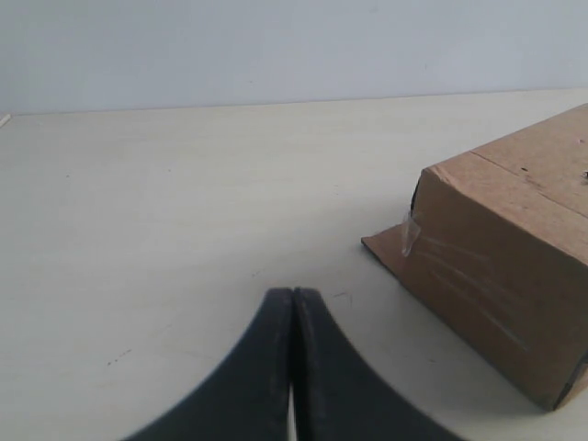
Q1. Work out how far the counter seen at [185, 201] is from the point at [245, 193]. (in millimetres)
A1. About 61 mm, straight-line.

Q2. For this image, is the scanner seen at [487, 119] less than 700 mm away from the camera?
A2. I'd need a view that shows the scanner, and this one doesn't.

